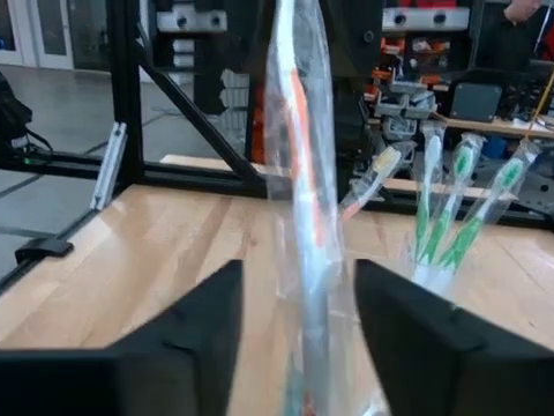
Prompt: Estimate how far from the lens the wrapper located at 306,173 is.
1. 0.2 m 2. 0.1 m
Response: 2

Prompt: Estimate how far from the lens point 20,218 is.
1. 6.5 m 2. 2.1 m 3. 3.0 m 4. 4.4 m
Response: 2

Prompt: Estimate how far from the lens point 503,215 is.
1. 0.6 m 2. 0.1 m 3. 0.2 m 4. 0.3 m
Response: 1

